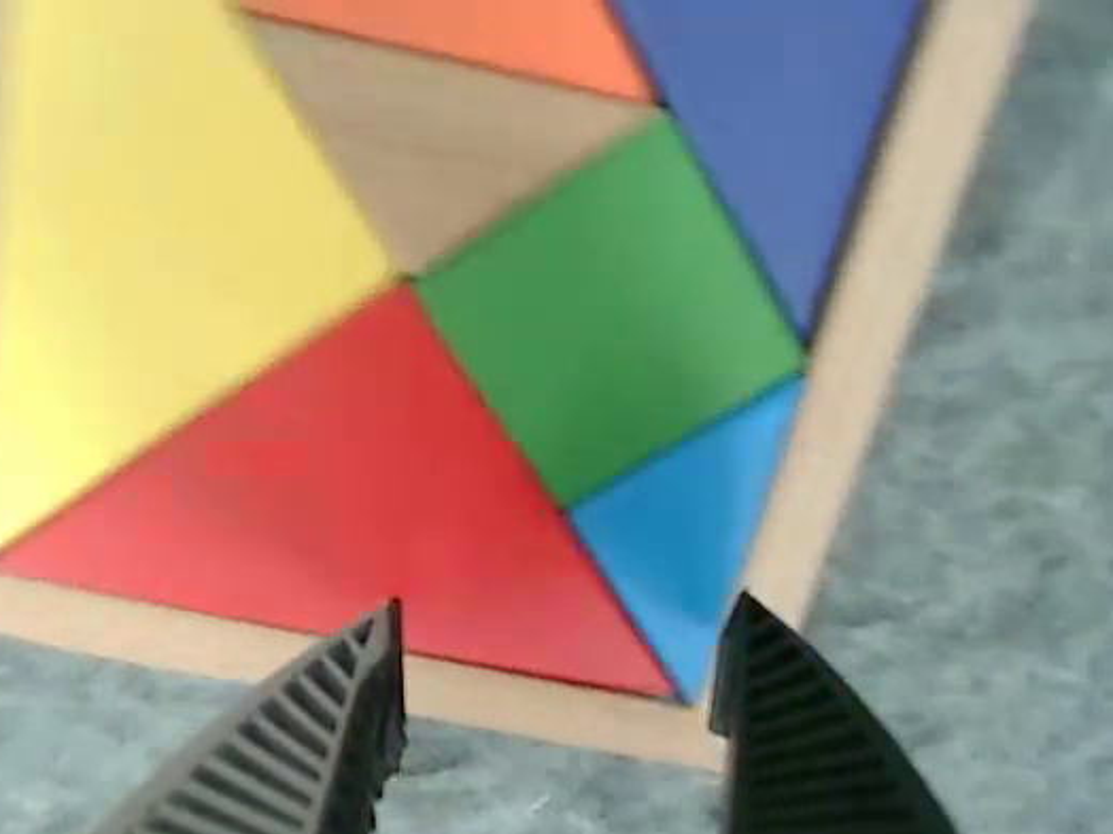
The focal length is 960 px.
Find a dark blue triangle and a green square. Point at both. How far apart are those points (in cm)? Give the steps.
Dark blue triangle: at (765, 109), depth ≈ 11.1 cm
Green square: at (608, 308), depth ≈ 11.8 cm
Gap in the image plane ≈ 2.7 cm
Depth gap = 11.8 − 11.1 = 0.7 cm
Total distance = √(gap in the image plane² + depth gap²) = √(2.7² + 0.7²) = 2.8 cm
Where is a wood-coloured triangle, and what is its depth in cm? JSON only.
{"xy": [417, 139], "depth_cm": 11.3}
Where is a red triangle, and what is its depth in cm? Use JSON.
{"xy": [345, 512], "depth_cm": 12.9}
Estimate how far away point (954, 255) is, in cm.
12.4
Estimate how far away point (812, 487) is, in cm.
12.5
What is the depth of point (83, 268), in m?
0.118
